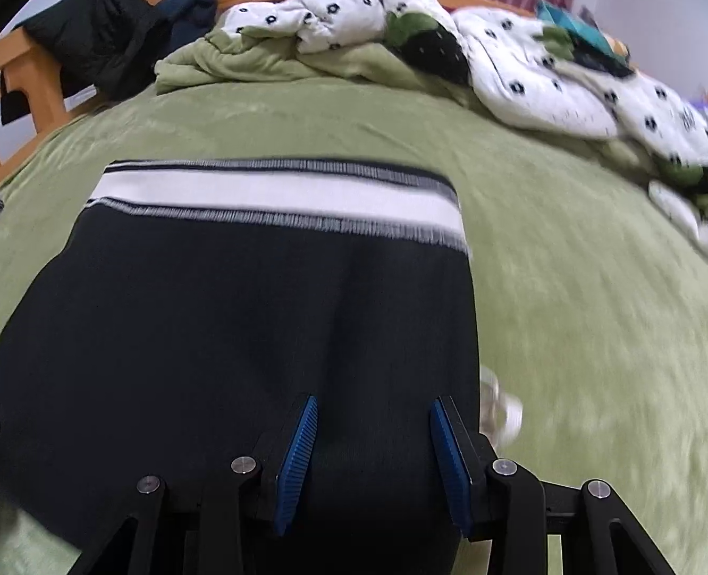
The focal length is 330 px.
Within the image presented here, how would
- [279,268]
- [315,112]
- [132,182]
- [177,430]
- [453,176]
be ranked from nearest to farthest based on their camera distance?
[177,430]
[279,268]
[132,182]
[453,176]
[315,112]

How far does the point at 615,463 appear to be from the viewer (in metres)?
0.131

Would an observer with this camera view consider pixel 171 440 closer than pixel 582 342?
Yes

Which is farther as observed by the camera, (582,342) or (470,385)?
(582,342)

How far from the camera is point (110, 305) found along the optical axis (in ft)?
0.484

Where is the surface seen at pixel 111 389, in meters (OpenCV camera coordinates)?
(-0.116, 0.044, 0.119)

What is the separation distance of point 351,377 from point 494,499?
0.241 ft

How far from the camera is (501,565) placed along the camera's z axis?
3.9cm

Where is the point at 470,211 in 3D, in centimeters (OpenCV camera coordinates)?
(10.5, -7.1, 28.3)

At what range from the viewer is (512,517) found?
0.050m

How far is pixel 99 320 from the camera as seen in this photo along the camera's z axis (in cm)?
14.1

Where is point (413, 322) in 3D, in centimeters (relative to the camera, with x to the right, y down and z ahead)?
(2.5, 1.5, 13.7)

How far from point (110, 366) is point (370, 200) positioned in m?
0.163

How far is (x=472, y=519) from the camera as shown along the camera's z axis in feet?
0.185

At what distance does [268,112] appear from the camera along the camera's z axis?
431 millimetres

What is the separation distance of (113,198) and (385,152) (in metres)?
0.275

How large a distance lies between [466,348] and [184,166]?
0.223 m

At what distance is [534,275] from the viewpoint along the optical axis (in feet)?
0.770

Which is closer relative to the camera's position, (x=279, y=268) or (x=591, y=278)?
(x=279, y=268)

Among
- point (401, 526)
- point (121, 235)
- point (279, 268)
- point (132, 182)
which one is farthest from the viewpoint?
point (132, 182)

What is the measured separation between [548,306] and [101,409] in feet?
0.937

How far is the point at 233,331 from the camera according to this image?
0.139 m

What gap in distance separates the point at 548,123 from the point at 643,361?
1.382 ft
